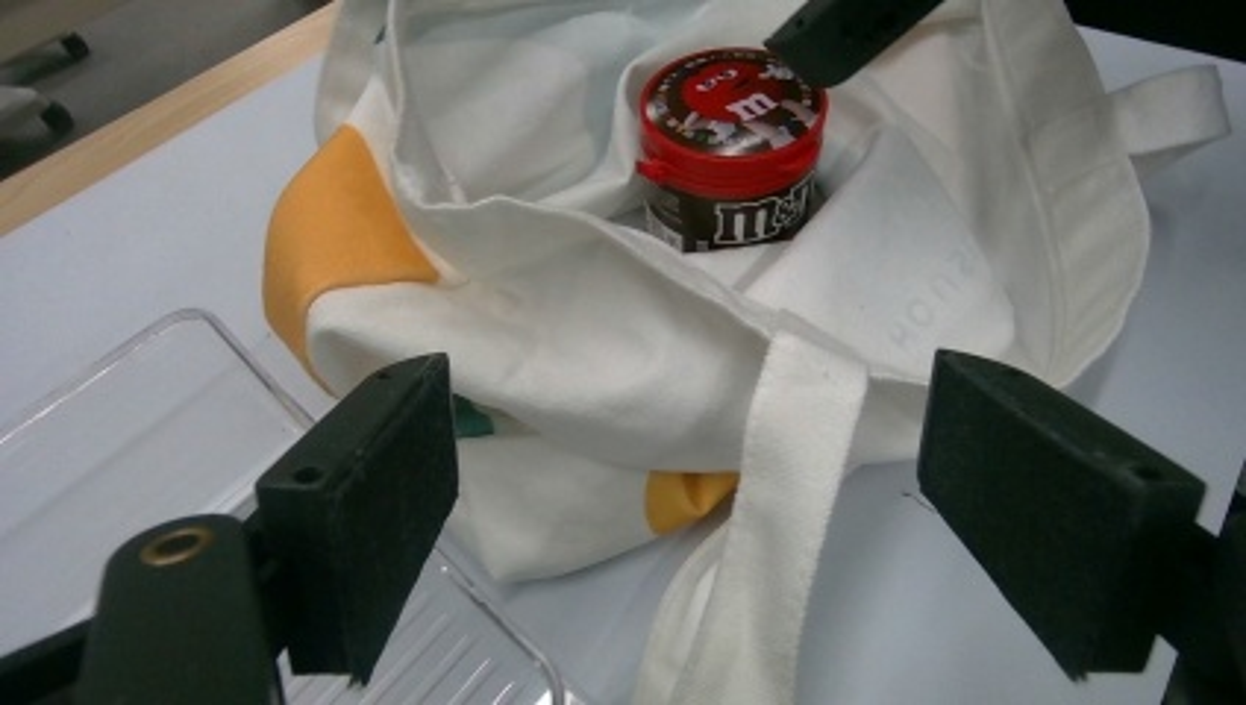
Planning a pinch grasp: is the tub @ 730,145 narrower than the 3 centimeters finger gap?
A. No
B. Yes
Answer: A
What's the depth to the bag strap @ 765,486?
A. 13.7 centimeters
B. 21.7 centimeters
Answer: A
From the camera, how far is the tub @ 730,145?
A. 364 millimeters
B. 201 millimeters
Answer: B
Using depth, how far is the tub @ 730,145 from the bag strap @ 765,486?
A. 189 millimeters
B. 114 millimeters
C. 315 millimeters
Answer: B
